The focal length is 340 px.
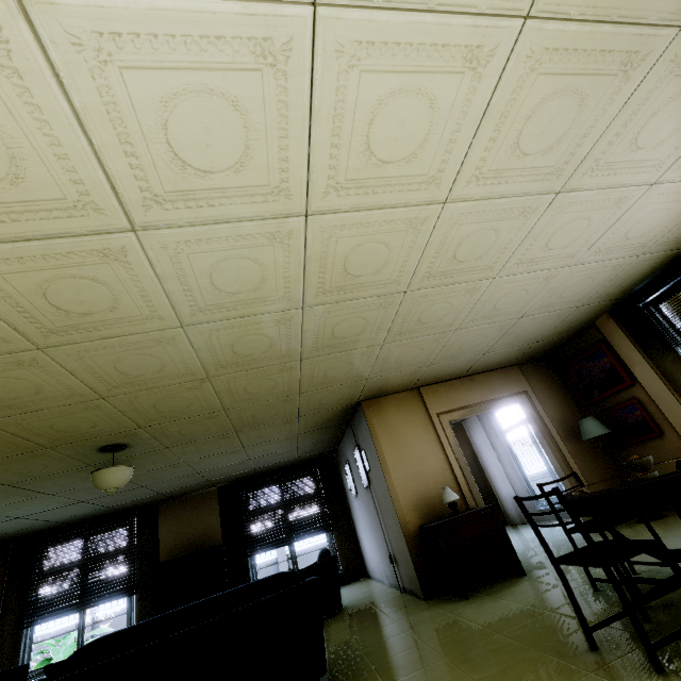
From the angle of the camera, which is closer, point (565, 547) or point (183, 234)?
point (183, 234)

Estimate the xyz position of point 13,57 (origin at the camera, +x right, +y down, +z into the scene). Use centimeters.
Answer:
(-118, -102, 123)

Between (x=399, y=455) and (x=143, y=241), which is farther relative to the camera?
(x=399, y=455)

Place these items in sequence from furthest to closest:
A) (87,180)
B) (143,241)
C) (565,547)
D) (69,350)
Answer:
(565,547) > (69,350) > (143,241) > (87,180)

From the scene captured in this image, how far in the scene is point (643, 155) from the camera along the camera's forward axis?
2.56 metres

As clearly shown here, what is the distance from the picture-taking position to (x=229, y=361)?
11.3ft

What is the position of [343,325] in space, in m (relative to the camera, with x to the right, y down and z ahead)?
(0.03, -0.16, 3.46)

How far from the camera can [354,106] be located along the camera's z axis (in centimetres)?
169

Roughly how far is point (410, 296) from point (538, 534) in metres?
2.16

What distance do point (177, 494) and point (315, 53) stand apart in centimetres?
882

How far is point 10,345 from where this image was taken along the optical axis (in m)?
2.42

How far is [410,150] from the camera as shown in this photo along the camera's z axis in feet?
6.51

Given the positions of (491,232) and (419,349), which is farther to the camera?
(419,349)

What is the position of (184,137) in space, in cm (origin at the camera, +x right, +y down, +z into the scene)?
(-73, -95, 160)

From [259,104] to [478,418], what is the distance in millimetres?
9169

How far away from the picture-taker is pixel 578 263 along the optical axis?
12.2ft

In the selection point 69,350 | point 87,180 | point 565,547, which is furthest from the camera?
point 565,547

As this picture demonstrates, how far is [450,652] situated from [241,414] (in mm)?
3385

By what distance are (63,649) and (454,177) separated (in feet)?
43.6

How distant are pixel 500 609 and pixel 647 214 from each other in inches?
160

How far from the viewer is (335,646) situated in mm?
3766

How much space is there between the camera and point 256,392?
14.0ft

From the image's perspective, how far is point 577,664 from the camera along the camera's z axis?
2035 millimetres
